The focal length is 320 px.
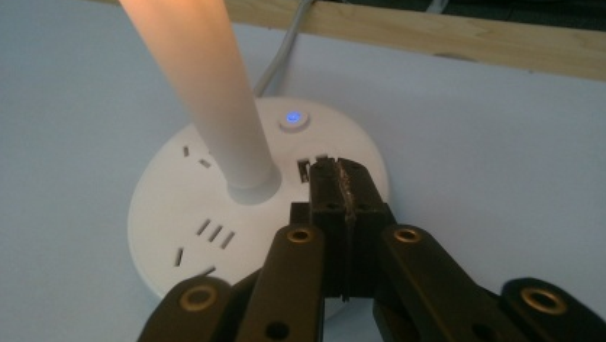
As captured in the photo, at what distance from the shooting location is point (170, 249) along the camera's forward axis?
123mm

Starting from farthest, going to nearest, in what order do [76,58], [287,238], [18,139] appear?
[76,58]
[18,139]
[287,238]

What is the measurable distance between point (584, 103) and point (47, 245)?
0.310 meters

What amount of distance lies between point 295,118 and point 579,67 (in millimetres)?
222

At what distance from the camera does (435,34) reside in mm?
270

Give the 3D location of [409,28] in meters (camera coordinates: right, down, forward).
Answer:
(0.096, -0.128, 0.281)

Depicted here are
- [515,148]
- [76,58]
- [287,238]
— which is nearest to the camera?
[287,238]

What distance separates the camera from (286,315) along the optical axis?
0.051 m

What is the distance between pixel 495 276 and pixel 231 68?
0.132 meters

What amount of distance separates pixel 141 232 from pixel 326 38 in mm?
200

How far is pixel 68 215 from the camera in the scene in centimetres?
17.5

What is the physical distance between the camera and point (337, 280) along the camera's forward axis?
8.1 centimetres

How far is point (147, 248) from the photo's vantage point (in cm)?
12.5

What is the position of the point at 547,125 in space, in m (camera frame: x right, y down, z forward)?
(0.138, -0.026, 0.176)

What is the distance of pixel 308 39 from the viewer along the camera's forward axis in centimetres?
25.5

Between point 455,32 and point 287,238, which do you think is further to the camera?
point 455,32

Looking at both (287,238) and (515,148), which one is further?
(515,148)

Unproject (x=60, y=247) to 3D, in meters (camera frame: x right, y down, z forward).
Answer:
(-0.127, 0.040, 0.164)

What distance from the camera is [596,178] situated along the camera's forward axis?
6.04 inches

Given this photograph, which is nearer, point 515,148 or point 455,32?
point 515,148

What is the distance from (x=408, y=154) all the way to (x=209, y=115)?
119mm

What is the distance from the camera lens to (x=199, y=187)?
0.457 ft
